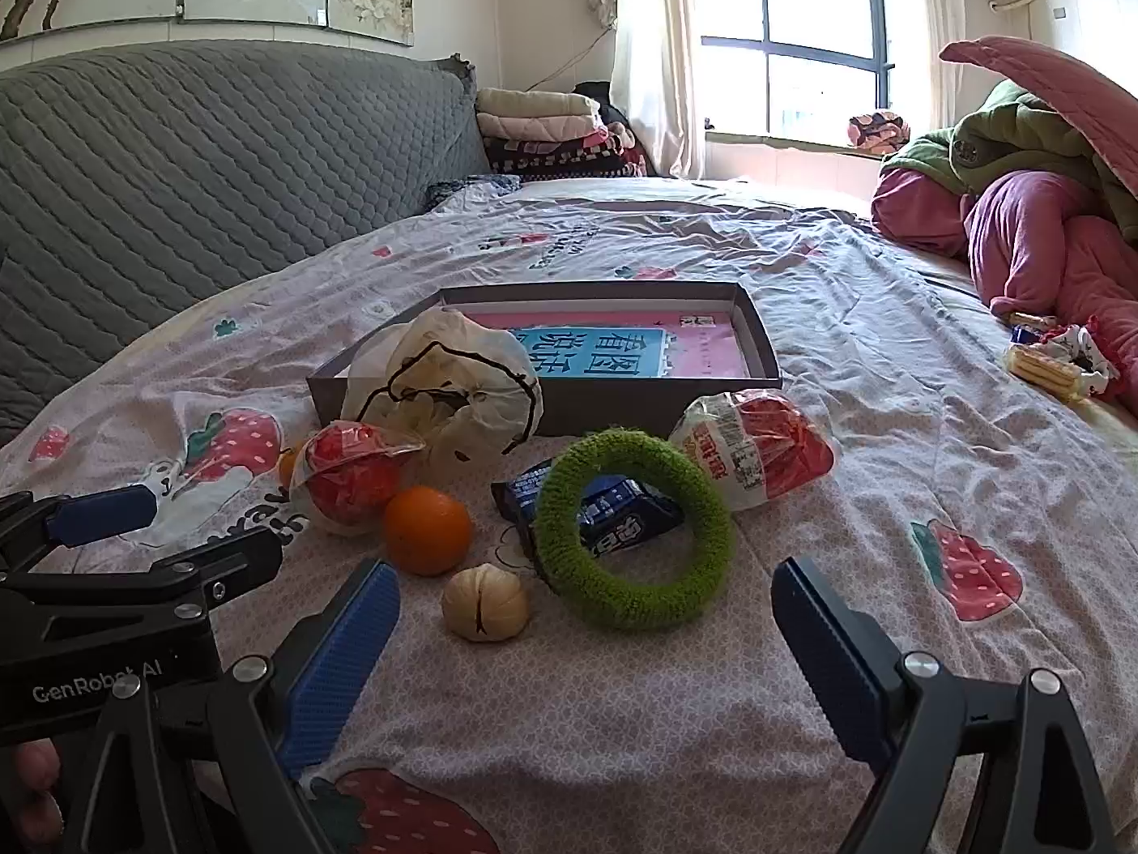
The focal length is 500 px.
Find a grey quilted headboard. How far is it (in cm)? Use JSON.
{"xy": [317, 137], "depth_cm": 90.6}
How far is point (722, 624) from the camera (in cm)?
17.1
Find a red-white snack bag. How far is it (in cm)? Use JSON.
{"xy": [748, 440], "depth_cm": 19.8}
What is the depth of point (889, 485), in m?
0.222
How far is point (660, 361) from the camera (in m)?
0.356
